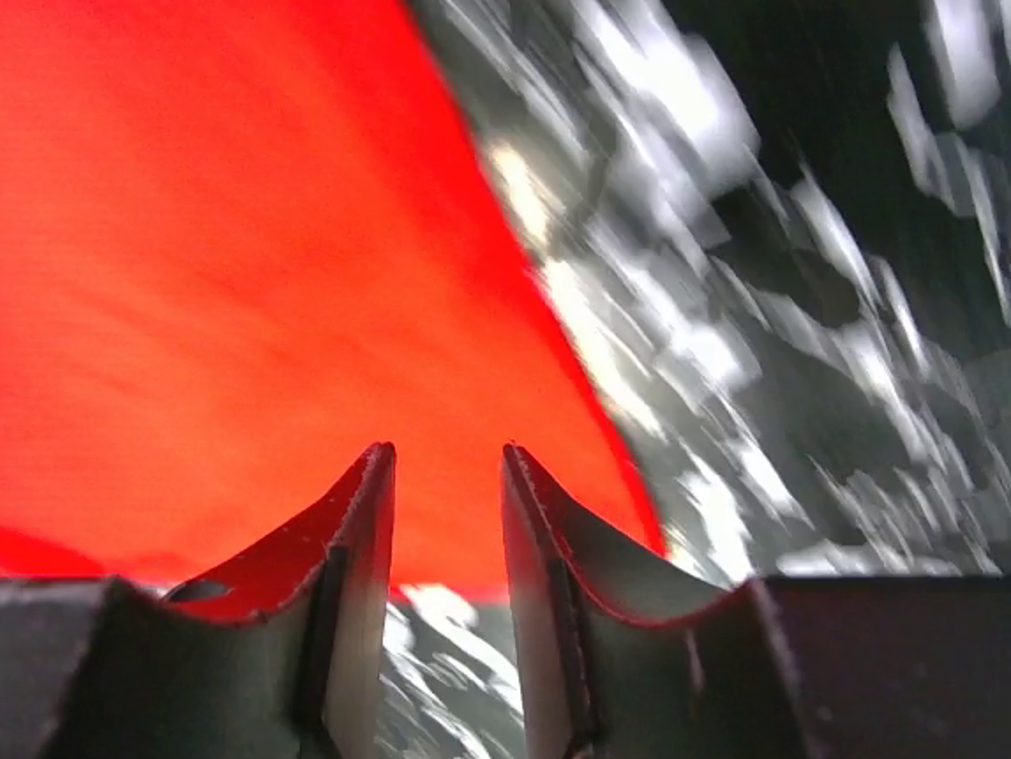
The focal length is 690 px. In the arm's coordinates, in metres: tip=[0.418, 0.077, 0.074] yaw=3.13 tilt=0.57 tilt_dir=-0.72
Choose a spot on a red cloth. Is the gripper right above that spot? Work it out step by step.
Red cloth: pixel (202, 255)
Where the gripper would land: (539, 344)
Error right in the image ≈ -0.118 m
Error up in the image ≈ 0.011 m
Image right, in the arm's axes = (cos(yaw), sin(yaw)) = (cos(3.13), sin(3.13)) = (-1.000, 0.012)
Image up, in the arm's axes = (-sin(yaw), cos(yaw)) = (-0.012, -1.000)
Move = error right × image right + error up × image up = -0.118 × (-1.000, 0.012) + 0.011 × (-0.012, -1.000) = (0.118, -0.012) m
New position = tip + move = (0.418, 0.077) + (0.118, -0.012) = (0.536, 0.065) m
Distance to move = √(0.118² + (-0.012)²) = 0.119 m
Lined up (within 0.02 m)? 0.119 ≥ 0.02, so no
